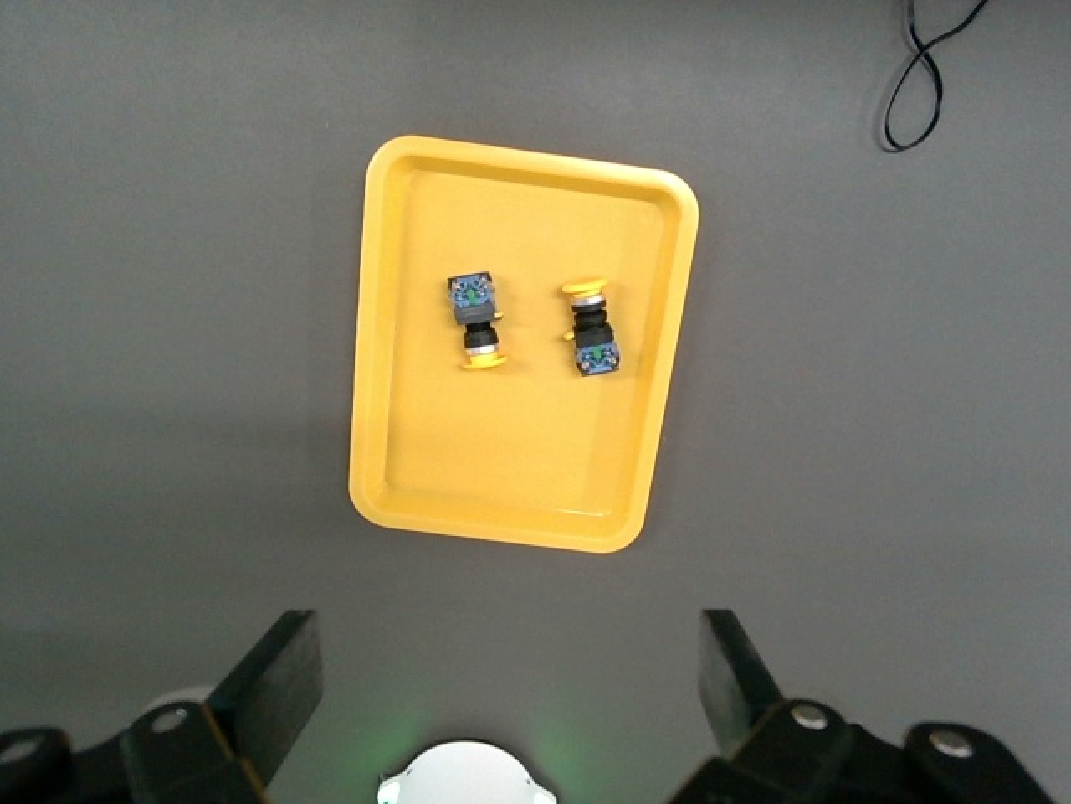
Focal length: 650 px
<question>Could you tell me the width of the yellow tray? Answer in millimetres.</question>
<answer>It's about 266 millimetres across.</answer>
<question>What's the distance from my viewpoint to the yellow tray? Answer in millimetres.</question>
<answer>Somewhere near 597 millimetres.</answer>
